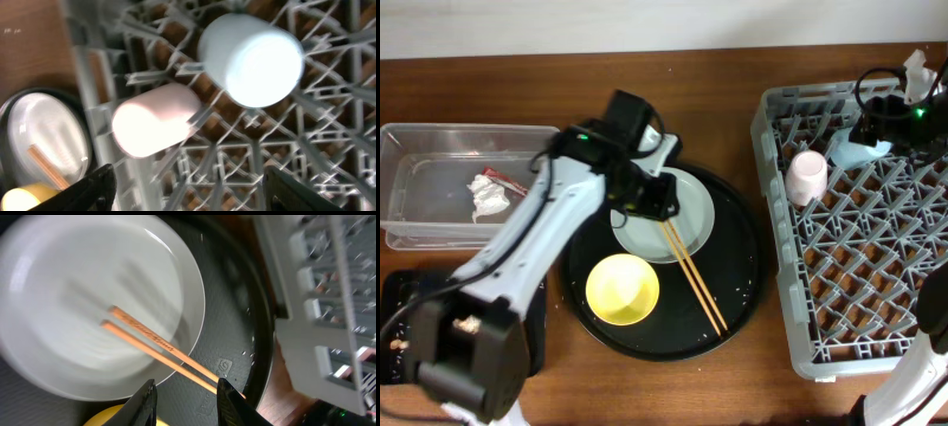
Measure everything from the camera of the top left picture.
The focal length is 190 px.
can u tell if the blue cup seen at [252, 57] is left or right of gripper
right

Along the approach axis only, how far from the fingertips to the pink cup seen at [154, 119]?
7.9 cm

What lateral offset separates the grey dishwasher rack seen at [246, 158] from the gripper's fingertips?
7.9 cm to the right

